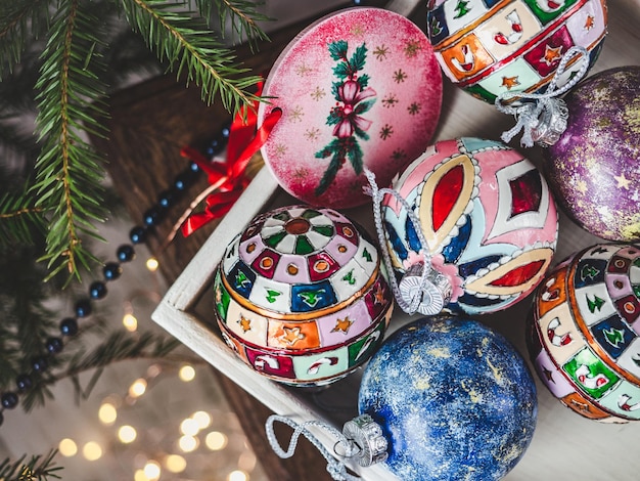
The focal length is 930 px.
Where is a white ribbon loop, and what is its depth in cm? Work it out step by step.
Pixel: (421, 274)
Opposite edges: (367, 169), (432, 314)
Size in pixels = sqrt((432 - 367)^2 + (314 - 169)^2) = 159 px
True size ≈ 7.0 cm
Depth = focal length * true size / size in pixels = 930 * 7.0 / 159 = 40.9 cm
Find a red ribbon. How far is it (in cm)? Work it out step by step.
Pixel: (233, 164)
Opposite edges: (186, 235), (260, 84)
Size in pixels = sqrt((260 - 186)^2 + (235 - 84)^2) = 168 px
True size ≈ 8.7 cm
Depth = focal length * true size / size in pixels = 930 * 8.7 / 168 = 48.2 cm
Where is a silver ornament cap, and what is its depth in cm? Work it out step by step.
Pixel: (425, 290)
Opposite edges: (403, 275), (448, 303)
Size in pixels = sqrt((448 - 403)^2 + (303 - 275)^2) = 53 px
True size ≈ 2.3 cm
Depth = focal length * true size / size in pixels = 930 * 2.3 / 53 = 40.4 cm
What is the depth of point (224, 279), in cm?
43.2
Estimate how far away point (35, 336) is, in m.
0.48
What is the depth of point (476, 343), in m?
0.42
